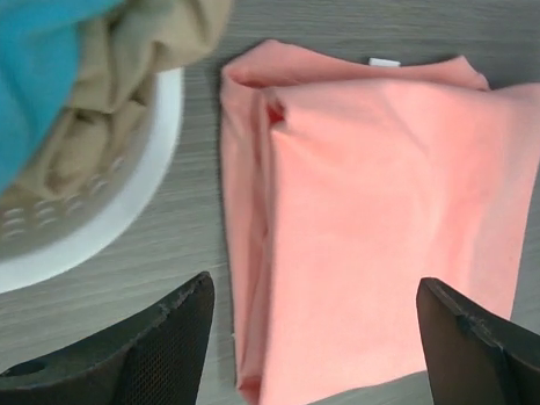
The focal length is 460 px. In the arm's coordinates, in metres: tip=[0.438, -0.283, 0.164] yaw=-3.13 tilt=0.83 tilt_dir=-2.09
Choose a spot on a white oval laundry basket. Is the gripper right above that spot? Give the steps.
White oval laundry basket: pixel (12, 248)
Where the gripper would land: (201, 217)
Gap right in the picture ≈ -0.088 m
Gap up in the picture ≈ 0.009 m (measured parallel to the ground, though from here the point appears below the landing spot)
Picture right, in the arm's axes = (cos(yaw), sin(yaw)) = (cos(-3.13), sin(-3.13)) = (-1.000, -0.012)
Picture up, in the arm's axes = (-sin(yaw), cos(yaw)) = (0.012, -1.000)
Move = gap right × picture right + gap up × picture up = -0.088 × (-1.000, -0.012) + 0.009 × (0.012, -1.000) = (0.088, -0.008) m
Target = tip + move = (0.438, -0.283) + (0.088, -0.008) = (0.526, -0.291) m
Length of the move = √(0.088² + (-0.008)²) = 0.088 m
Lined up (within 0.02 m)? 0.088 ≥ 0.02, so no
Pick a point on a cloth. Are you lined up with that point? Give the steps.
Cloth: pixel (372, 179)
Where the gripper would land: (201, 217)
Gap right in the picture ≈ 0.099 m
Gap up in the picture ≈ 0.022 m
Picture right, in the arm's axes = (cos(yaw), sin(yaw)) = (cos(-3.13), sin(-3.13)) = (-1.000, -0.012)
Picture up, in the arm's axes = (-sin(yaw), cos(yaw)) = (0.012, -1.000)
Move = gap right × picture right + gap up × picture up = 0.099 × (-1.000, -0.012) + 0.022 × (0.012, -1.000) = (-0.099, -0.023) m
Target = tip + move = (0.438, -0.283) + (-0.099, -0.023) = (0.339, -0.306) m
Length of the move = √((-0.099)² + (-0.023)²) = 0.102 m
Lined up (within 0.02 m)? 0.102 ≥ 0.02, so no
